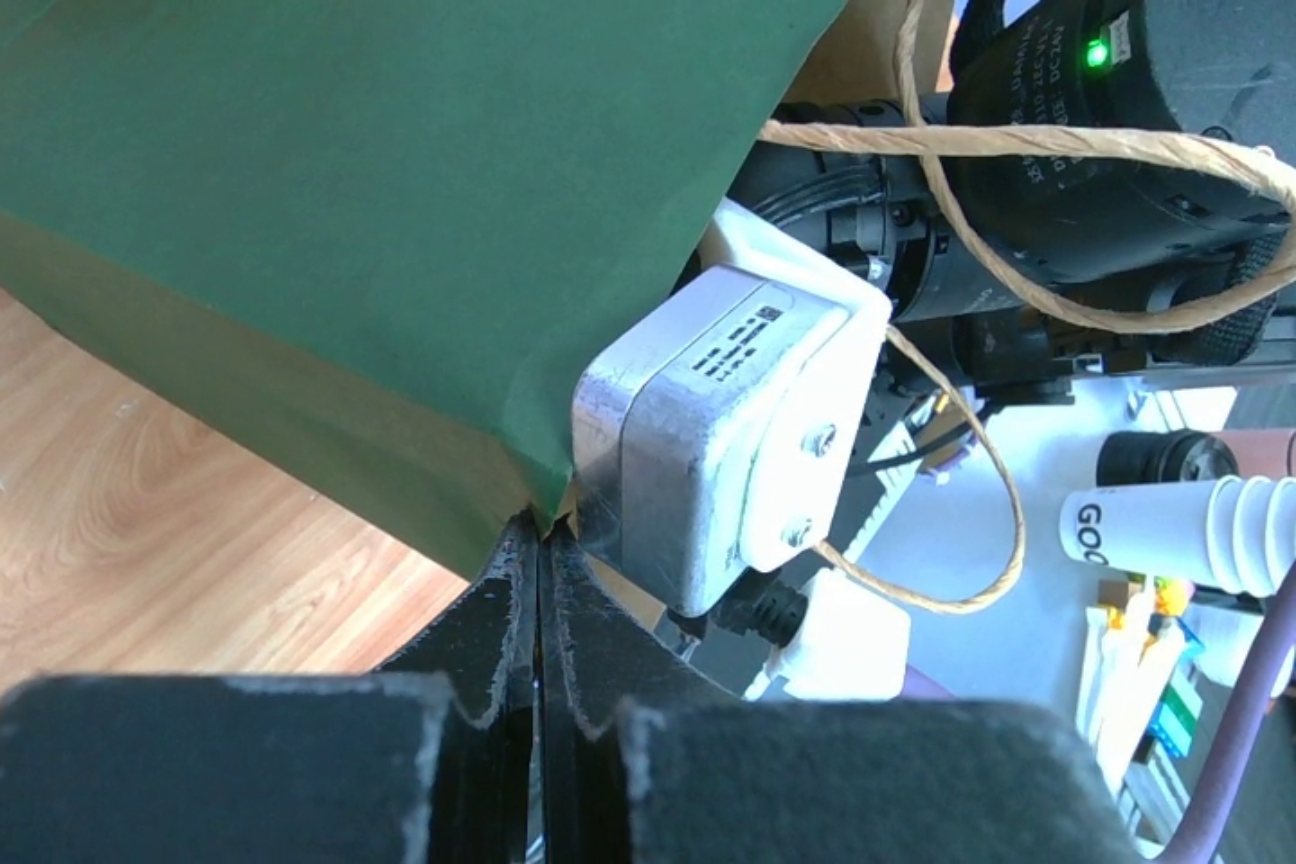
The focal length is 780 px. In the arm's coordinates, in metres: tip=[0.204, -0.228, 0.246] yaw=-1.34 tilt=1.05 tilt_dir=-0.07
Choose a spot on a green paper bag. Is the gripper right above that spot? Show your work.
Green paper bag: pixel (339, 206)
Where the gripper would land: (297, 514)
Offset right in the picture ≈ -0.038 m, ignoring height (the point only appears right of the landing spot because of the viewpoint)
Offset up in the picture ≈ 0.059 m
Picture right, in the arm's axes = (cos(yaw), sin(yaw)) = (cos(-1.34), sin(-1.34)) = (0.229, -0.973)
Picture up, in the arm's axes = (-sin(yaw), cos(yaw)) = (0.973, 0.229)
Move = offset right · picture right + offset up · picture up = -0.038 · (0.229, -0.973) + 0.059 · (0.973, 0.229) = (0.049, 0.050) m
Goal = tip + move = (0.204, -0.228) + (0.049, 0.050) = (0.253, -0.178) m
Distance to move = √(0.049² + 0.050²) = 0.070 m
Lined up (within 0.02 m)? 0.070 ≥ 0.02, so no
